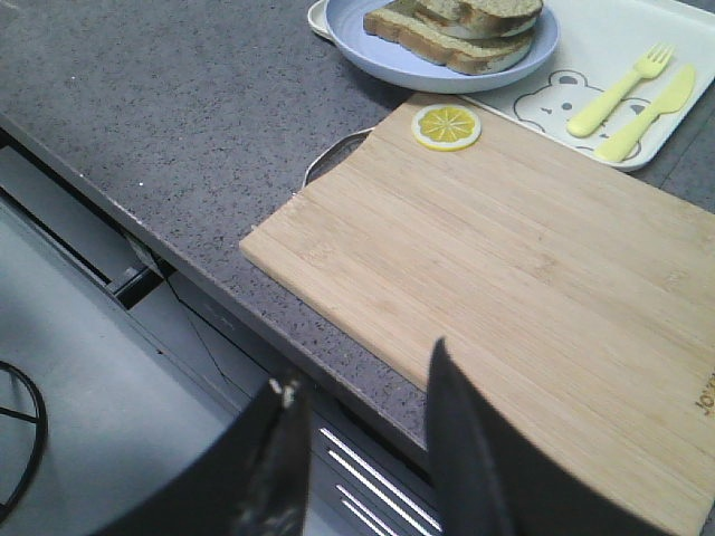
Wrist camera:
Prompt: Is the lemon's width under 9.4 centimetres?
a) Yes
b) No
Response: a

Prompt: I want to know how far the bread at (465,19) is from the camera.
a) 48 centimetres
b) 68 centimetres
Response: a

